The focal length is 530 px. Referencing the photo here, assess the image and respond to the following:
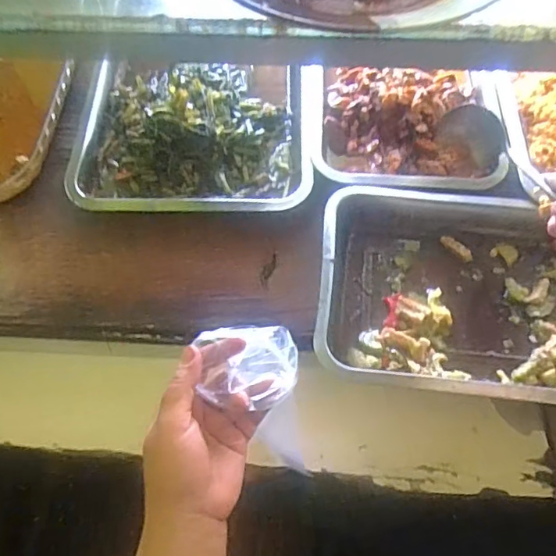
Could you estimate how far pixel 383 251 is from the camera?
530mm

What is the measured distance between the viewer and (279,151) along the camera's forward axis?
23.11 inches

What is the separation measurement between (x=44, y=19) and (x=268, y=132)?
29.3 cm

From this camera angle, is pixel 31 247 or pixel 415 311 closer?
pixel 415 311

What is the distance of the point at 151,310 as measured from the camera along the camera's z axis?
0.518 m

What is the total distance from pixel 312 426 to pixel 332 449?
1.08 inches

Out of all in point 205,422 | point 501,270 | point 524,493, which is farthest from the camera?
point 501,270

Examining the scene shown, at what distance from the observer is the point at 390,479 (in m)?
0.481

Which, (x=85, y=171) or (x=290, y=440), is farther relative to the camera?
(x=85, y=171)

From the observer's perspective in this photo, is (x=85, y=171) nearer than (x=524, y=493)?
No

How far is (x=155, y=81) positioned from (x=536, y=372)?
518mm

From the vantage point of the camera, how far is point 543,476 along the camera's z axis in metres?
0.479

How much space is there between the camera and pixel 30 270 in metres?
0.532

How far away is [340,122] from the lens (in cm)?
57.9

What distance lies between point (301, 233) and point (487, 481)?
0.290 metres

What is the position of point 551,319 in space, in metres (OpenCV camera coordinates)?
(0.259, 0.040, 0.499)

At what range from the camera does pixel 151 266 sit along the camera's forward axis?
53.3cm

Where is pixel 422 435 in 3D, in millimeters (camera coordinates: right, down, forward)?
(137, 150, 501)

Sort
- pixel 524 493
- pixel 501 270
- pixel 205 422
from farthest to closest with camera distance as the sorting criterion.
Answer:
1. pixel 501 270
2. pixel 524 493
3. pixel 205 422

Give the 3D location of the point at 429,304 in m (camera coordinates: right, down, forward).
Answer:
(0.143, 0.025, 0.497)

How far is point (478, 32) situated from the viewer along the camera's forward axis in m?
0.324

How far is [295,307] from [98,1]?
1.541ft

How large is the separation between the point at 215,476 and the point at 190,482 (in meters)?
0.028
